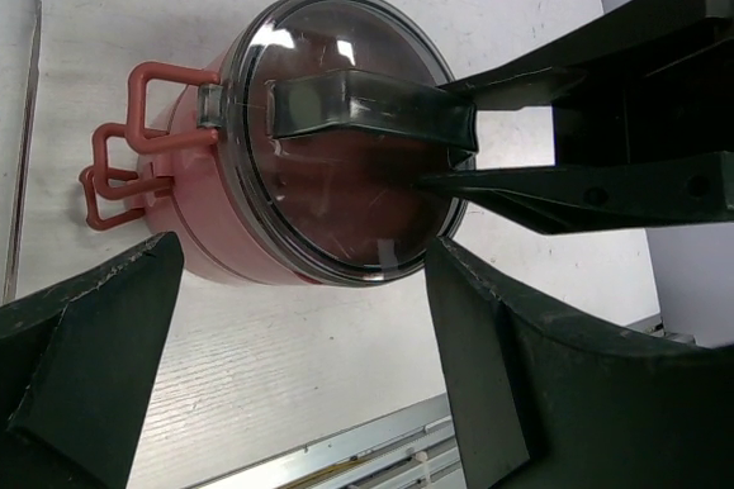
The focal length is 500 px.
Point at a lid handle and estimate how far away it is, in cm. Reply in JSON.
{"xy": [344, 99], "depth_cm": 18.9}
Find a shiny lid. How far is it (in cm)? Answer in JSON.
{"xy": [335, 203], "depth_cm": 21.8}
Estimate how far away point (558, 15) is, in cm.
63.8
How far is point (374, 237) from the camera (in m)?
0.227
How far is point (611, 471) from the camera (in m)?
0.059
